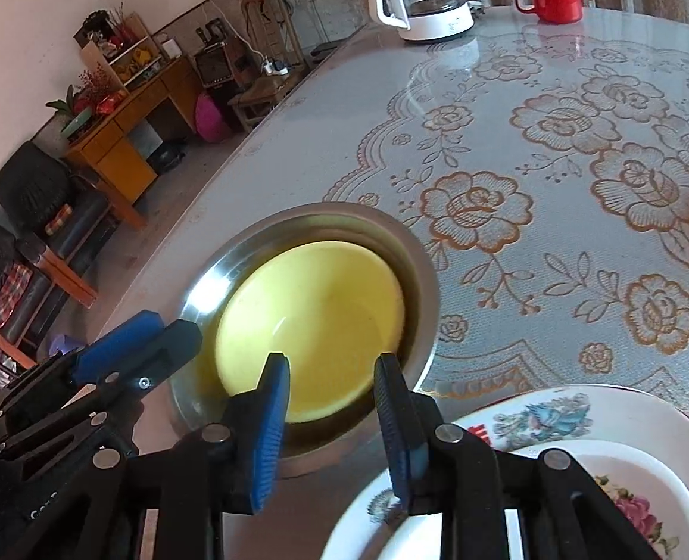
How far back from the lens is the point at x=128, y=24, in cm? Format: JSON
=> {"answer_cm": 208.6}
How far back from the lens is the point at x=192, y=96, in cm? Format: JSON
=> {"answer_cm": 244.6}
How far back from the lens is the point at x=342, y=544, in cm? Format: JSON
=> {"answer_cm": 11.5}
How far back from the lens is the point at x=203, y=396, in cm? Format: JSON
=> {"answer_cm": 19.6}
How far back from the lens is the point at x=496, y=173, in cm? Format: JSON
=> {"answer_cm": 27.8}
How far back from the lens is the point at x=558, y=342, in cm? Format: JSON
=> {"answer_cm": 18.4}
